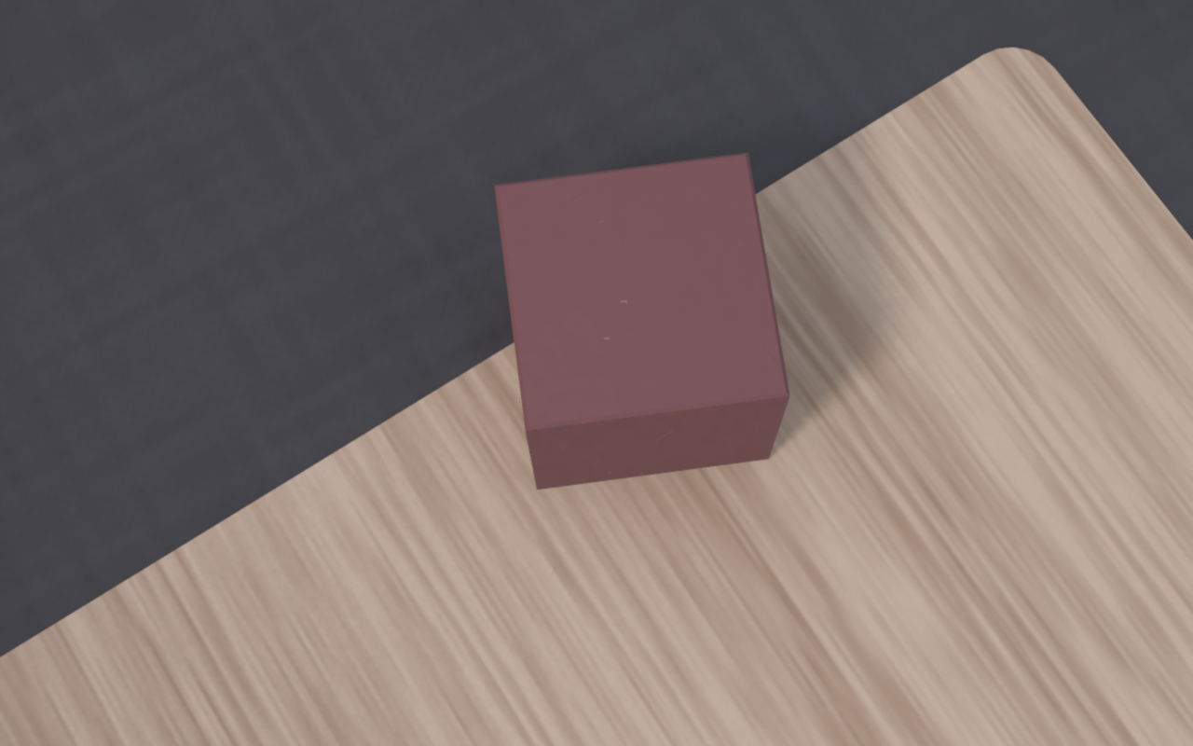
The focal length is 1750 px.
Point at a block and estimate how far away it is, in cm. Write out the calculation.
Pixel: (642, 320)
Edges: (514, 337), (773, 303)
Size in the image = √((773 - 514)² + (337 - 303)²) = 261 px
Actual size ≈ 4.1 cm
Depth = focal length · actual size / size in the image = 1750 · 4.1 / 261 = 27.5 cm
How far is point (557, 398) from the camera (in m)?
0.27
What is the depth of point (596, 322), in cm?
27.1
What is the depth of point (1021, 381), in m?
0.31
